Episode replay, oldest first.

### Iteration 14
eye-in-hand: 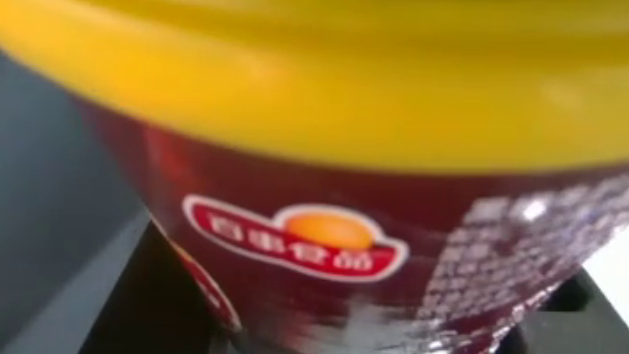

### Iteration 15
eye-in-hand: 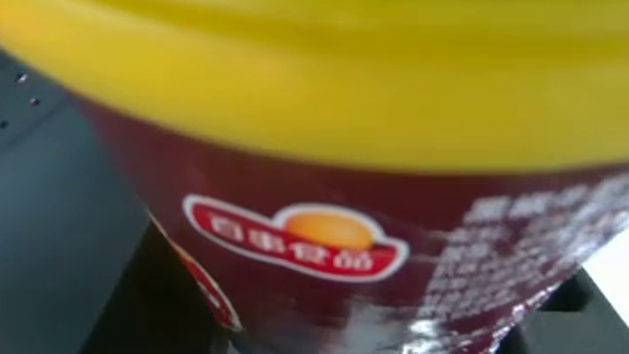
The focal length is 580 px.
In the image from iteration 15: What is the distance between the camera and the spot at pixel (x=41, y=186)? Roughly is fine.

It's about 13 inches away.

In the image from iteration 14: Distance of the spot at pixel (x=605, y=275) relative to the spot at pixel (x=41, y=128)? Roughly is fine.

I get 15 inches.

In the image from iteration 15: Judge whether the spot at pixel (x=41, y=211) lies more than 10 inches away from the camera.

yes

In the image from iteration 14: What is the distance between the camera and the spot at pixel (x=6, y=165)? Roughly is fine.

About 13 inches from the camera.

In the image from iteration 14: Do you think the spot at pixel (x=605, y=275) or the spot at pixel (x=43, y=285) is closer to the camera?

That's the spot at pixel (x=43, y=285).

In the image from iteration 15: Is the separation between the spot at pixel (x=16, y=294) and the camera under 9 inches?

no

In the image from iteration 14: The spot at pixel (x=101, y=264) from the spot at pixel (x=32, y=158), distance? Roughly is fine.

I get 3 inches.

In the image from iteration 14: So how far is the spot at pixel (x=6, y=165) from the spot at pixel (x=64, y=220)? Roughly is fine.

That's roughly 2 inches.

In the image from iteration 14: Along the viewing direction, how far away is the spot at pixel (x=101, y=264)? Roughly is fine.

About 12 inches from the camera.

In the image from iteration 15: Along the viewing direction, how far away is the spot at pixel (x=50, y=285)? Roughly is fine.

That's 13 inches.

